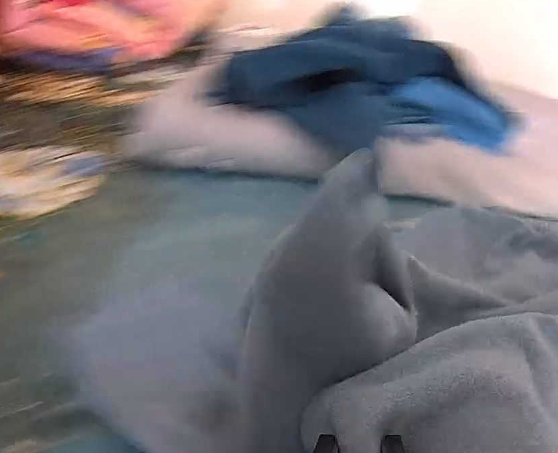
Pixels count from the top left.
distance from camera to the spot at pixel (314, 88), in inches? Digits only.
20.7

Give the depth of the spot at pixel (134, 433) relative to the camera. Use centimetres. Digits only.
21.6

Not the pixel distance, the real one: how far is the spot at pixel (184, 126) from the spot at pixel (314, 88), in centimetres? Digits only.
14.1

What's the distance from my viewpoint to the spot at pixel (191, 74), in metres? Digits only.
0.619

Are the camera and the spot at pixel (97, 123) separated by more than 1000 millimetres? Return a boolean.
False

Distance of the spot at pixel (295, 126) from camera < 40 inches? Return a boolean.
True

